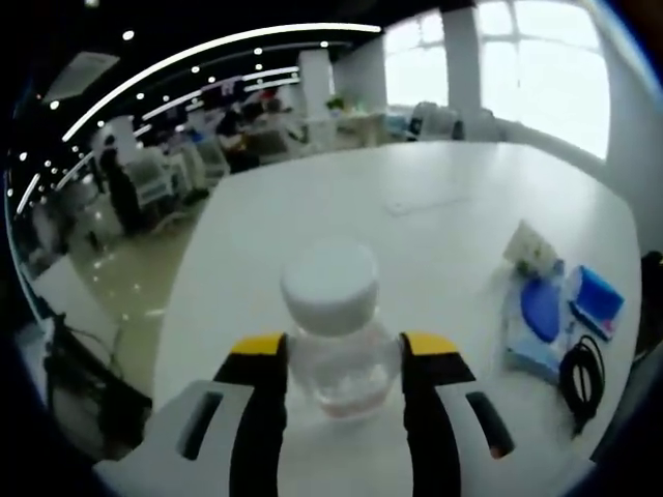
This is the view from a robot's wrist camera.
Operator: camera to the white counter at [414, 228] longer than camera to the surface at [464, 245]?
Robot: yes
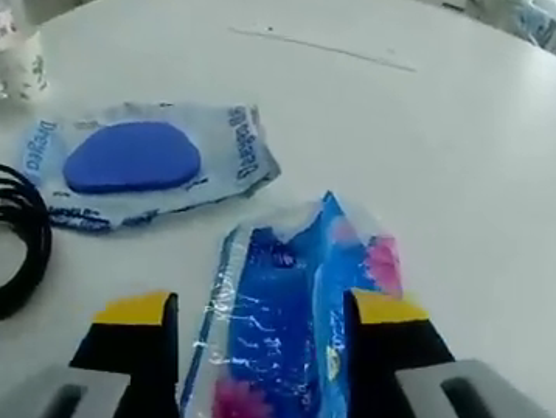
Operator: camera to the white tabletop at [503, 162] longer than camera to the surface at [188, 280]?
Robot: yes
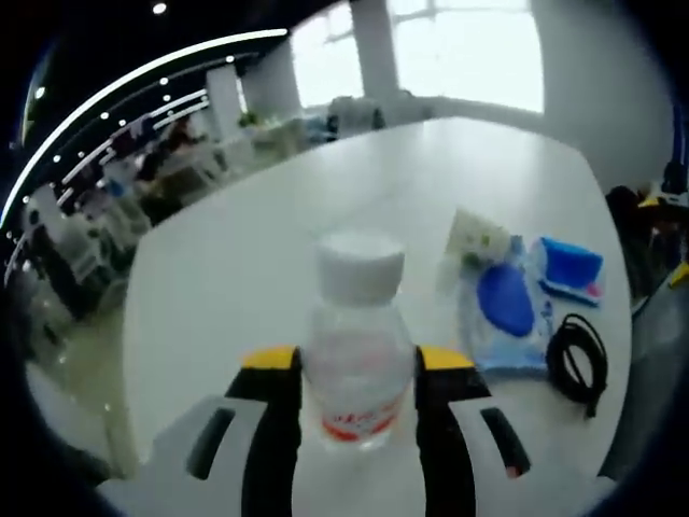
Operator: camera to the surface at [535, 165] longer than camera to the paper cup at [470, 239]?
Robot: yes
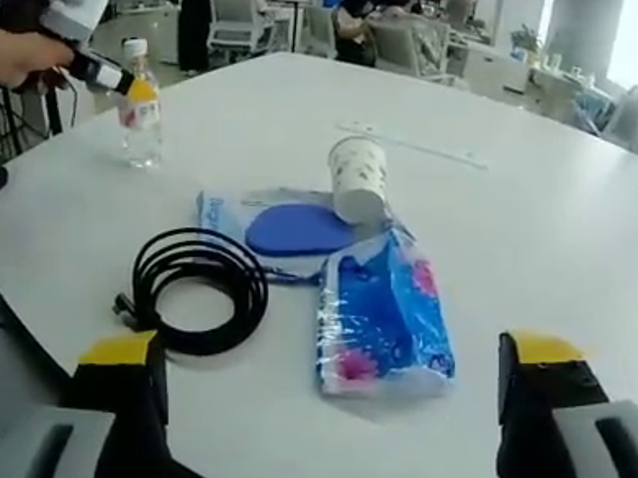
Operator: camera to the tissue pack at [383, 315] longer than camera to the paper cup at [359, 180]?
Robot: no
